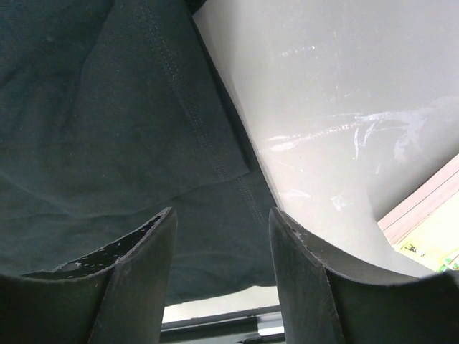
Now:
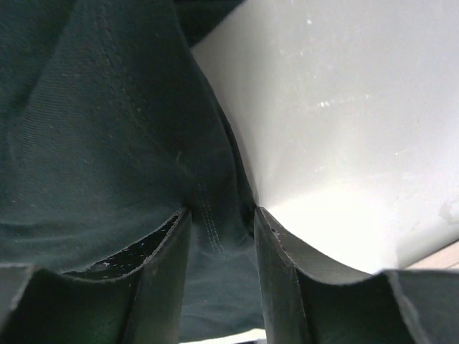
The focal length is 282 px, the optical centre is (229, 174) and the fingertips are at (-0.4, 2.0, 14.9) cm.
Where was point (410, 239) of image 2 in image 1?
[377, 183]
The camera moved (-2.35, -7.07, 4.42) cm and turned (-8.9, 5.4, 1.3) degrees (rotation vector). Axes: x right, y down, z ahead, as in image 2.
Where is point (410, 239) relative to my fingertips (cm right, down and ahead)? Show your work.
Match in image 1: (377, 183)
Lens distortion: small
Without the rotation = (377, 183) rotated by (8.9, -5.4, -1.3) degrees = (345, 137)
Parallax in y = 137 − 239 = -102 px
Pixels from centre = 137 − 174 = -37 px
Depth = (focal length × move down − pixels from centre × move ahead) ÷ parallax = (282 × (-7.07) − (-37) × 4.42) ÷ (-102) = (-1993.74 − (-163.54)) ÷ (-102) = -1830.2 ÷ (-102) = 17.9 cm
Right of the camera ≈ 11.7 cm
Down from the camera ≈ 4.2 cm
Offset = (right, down, depth) − fingertips = (11.7, 4.2, 17.9) − (-0.4, 2.0, 14.9) = (12.1, 2.2, 3.0) cm
Would the fingertips close on that exact spot? no
